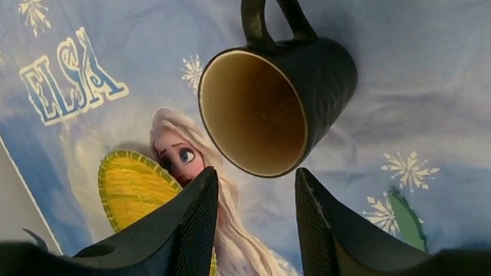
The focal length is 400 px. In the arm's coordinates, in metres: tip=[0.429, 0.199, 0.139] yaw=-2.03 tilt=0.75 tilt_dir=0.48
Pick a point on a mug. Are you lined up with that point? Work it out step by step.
Mug: pixel (271, 97)
Going straight down, the gripper lands at: (318, 127)
Offset right in the picture ~ -0.056 m
Offset up in the picture ~ -0.012 m (as if seen from straight overhead; perspective puts the point's pixel above the landing spot)
Picture right, in the arm's axes = (cos(yaw), sin(yaw)) = (cos(-2.03), sin(-2.03)) = (-0.443, -0.896)
Picture up, in the arm's axes = (-sin(yaw), cos(yaw)) = (0.896, -0.443)
Move = offset right * picture right + offset up * picture up = -0.056 * (-0.443, -0.896) + (-0.012) * (0.896, -0.443) = (0.014, 0.055) m
New position = tip + move = (0.429, 0.199) + (0.014, 0.055) = (0.443, 0.254) m
Length of the move = sqrt(0.014**2 + 0.055**2) = 0.057 m
Lined up (within 0.02 m)? 0.057 >= 0.02, so no
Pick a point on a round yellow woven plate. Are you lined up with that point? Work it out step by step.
Round yellow woven plate: pixel (134, 185)
Going straight down, the gripper lands at: (318, 127)
Offset right in the picture ~ -0.249 m
Offset up in the picture ~ -0.172 m
Picture right, in the arm's axes = (cos(yaw), sin(yaw)) = (cos(-2.03), sin(-2.03)) = (-0.443, -0.896)
Picture up, in the arm's axes = (-sin(yaw), cos(yaw)) = (0.896, -0.443)
Move = offset right * picture right + offset up * picture up = -0.249 * (-0.443, -0.896) + (-0.172) * (0.896, -0.443) = (-0.044, 0.299) m
New position = tip + move = (0.429, 0.199) + (-0.044, 0.299) = (0.385, 0.498) m
Length of the move = sqrt((-0.044)**2 + 0.299**2) = 0.302 m
Lined up (within 0.02 m)? 0.302 >= 0.02, so no
